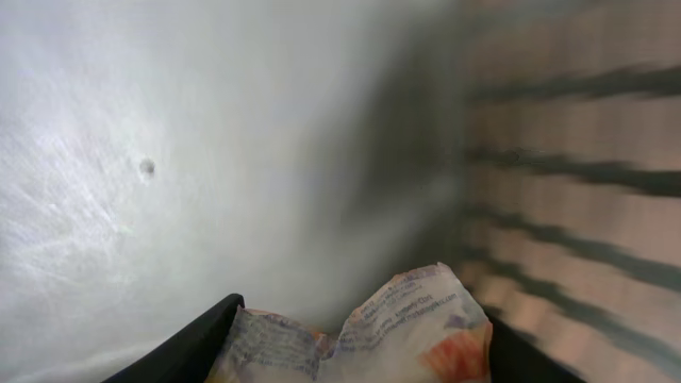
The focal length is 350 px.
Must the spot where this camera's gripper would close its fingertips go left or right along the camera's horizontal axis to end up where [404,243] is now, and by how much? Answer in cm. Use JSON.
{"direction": "right", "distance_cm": 3.9}

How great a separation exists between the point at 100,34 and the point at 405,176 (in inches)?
6.39

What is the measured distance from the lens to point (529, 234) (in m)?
0.187

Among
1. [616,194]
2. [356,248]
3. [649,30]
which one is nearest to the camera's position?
[649,30]

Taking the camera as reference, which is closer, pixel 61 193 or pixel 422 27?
pixel 61 193

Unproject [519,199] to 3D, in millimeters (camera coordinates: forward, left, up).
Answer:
(187, -96, -4)

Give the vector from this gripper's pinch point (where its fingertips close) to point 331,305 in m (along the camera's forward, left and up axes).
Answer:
(0.116, 0.006, -0.036)

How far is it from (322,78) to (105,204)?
0.123 meters

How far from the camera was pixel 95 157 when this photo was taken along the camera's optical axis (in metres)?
0.159

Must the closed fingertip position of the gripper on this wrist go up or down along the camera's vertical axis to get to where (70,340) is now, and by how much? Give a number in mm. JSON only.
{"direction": "down", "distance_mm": 43}

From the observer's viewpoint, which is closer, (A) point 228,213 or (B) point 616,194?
(B) point 616,194

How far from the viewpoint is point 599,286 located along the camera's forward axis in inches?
6.08

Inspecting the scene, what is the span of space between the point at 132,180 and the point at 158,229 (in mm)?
27

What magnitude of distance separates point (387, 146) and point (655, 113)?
0.114m

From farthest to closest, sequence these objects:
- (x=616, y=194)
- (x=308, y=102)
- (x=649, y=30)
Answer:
(x=308, y=102) → (x=616, y=194) → (x=649, y=30)

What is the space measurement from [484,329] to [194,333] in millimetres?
61

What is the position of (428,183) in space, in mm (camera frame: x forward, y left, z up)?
(208, -51, 5)

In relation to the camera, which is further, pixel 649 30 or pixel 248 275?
pixel 248 275

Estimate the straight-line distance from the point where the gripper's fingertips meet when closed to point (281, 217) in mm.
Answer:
101

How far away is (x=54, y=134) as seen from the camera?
0.498 ft

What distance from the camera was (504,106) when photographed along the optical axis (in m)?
0.182

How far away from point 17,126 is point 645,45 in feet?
0.829

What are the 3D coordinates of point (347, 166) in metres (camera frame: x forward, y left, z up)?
(0.191, -0.002, 0.014)

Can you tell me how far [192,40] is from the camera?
156 mm

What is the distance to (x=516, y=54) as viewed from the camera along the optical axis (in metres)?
0.168

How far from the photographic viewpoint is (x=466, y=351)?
6.8 centimetres

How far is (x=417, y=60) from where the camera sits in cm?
18.7
